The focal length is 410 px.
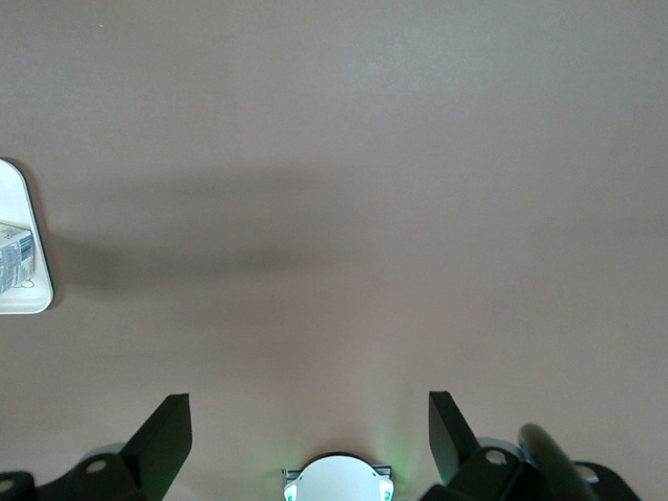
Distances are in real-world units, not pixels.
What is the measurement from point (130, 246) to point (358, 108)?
0.358 meters

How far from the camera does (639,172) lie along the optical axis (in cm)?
52.2

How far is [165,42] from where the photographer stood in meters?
0.470

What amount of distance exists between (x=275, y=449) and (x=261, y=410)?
8.2cm

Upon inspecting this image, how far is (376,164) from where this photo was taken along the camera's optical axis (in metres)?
0.518

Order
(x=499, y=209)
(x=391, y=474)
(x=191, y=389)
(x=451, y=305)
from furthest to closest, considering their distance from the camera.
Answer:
1. (x=391, y=474)
2. (x=191, y=389)
3. (x=451, y=305)
4. (x=499, y=209)

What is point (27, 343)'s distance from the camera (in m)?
0.604

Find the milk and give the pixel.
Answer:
(14,257)

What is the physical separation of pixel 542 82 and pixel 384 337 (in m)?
0.395

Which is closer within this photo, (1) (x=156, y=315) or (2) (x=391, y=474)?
(1) (x=156, y=315)

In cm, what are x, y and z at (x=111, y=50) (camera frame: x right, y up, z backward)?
(-26.6, 23.8, -47.2)

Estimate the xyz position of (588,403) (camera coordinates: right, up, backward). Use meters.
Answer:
(0.406, -0.244, -0.646)

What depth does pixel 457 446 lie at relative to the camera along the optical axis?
0.372ft

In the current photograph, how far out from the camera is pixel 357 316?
1.939 ft

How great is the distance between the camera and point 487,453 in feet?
0.349

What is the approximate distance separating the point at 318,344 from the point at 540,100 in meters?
0.442

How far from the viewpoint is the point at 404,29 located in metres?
0.466

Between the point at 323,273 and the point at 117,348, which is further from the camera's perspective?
the point at 117,348
